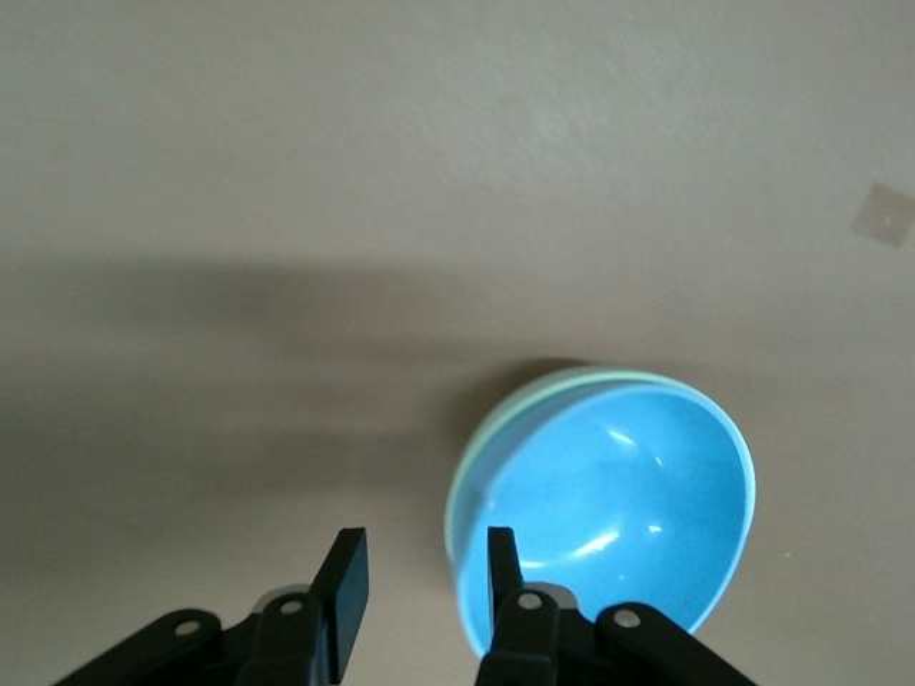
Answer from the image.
The blue bowl at <618, 472> — how far ahead of the fingertips along the approach axis? (in cm)
10.0 cm along the approach axis.
How far do I need to slide sideways to line up with the blue bowl at <618, 472>? (in cm)
8.5 cm to the right or so.
